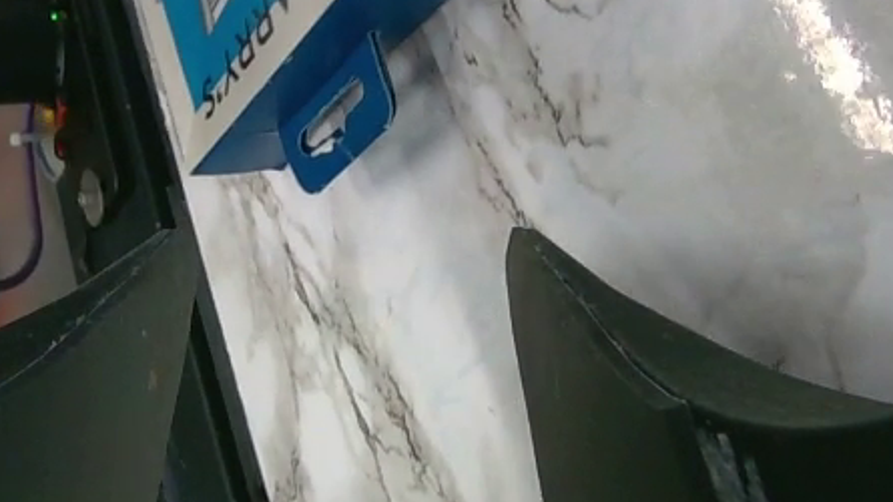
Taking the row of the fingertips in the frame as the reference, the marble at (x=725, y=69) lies above it.
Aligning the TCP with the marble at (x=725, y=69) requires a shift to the right.
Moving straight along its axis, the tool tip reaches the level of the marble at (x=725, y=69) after 0.7 inches.
